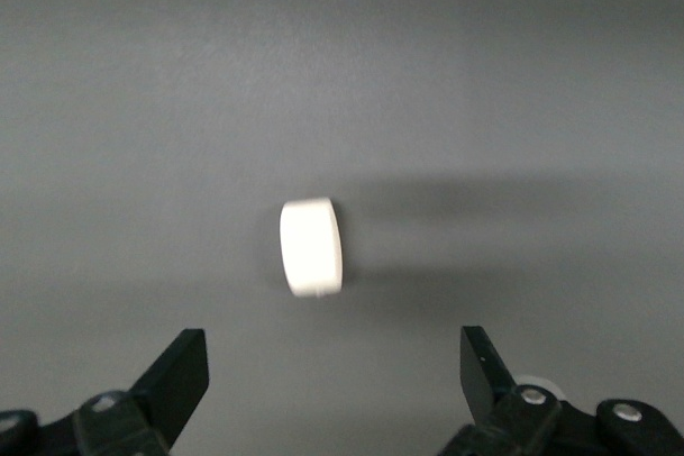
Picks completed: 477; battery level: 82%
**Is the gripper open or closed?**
The gripper is open.

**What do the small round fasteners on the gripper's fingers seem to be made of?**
They seem to be made of metal.

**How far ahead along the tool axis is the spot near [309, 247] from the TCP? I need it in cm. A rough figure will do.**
approx. 12 cm

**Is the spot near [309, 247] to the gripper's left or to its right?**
left

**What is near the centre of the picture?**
A white, rounded object

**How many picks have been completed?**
477 picks have been completed.

